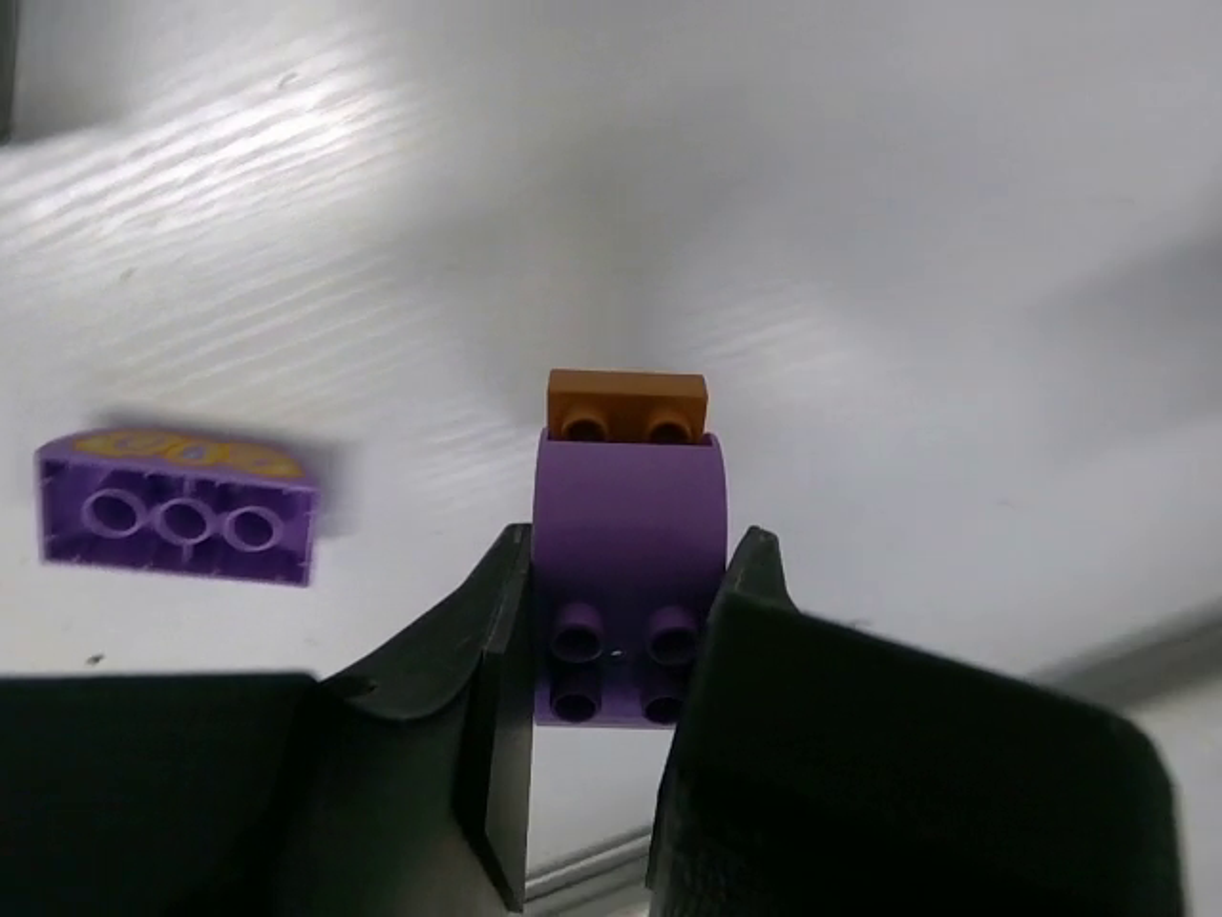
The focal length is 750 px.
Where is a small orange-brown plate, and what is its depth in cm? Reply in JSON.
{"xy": [629, 405], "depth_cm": 14.7}
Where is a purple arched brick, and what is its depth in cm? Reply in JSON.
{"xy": [631, 497], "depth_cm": 12.4}
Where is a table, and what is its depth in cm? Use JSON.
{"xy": [917, 230], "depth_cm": 21.2}
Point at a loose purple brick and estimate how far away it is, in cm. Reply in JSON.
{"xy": [178, 512], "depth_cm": 18.8}
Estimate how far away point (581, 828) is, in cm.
30.2
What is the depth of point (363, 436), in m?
0.208
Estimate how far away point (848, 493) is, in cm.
25.0
